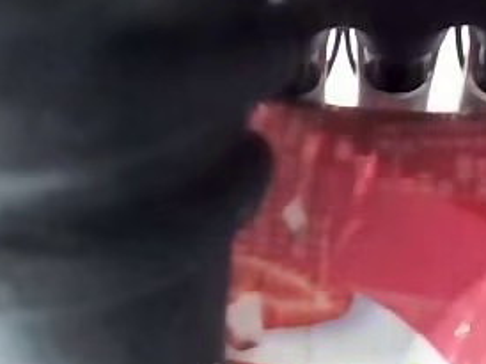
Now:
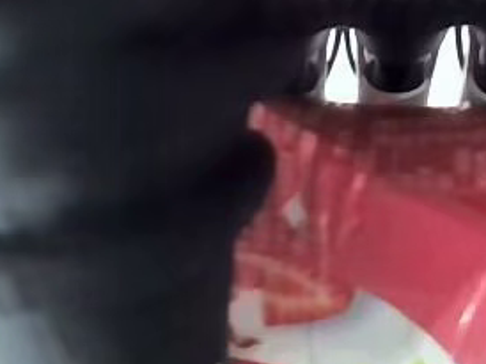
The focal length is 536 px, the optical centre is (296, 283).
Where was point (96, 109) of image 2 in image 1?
on the gripper
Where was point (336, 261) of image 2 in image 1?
moved
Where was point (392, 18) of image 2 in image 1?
on the gripper
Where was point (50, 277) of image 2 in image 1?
on the gripper
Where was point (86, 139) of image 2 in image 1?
on the gripper
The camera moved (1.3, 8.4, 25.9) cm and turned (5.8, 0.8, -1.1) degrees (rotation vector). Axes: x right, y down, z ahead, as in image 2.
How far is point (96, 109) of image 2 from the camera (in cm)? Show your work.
In image 1: it moves with the camera, so can't triangulate
Depth by eye: about 4.6 cm
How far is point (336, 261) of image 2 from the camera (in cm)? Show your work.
In image 1: it moved, so can't triangulate
Depth by eye: about 9.1 cm
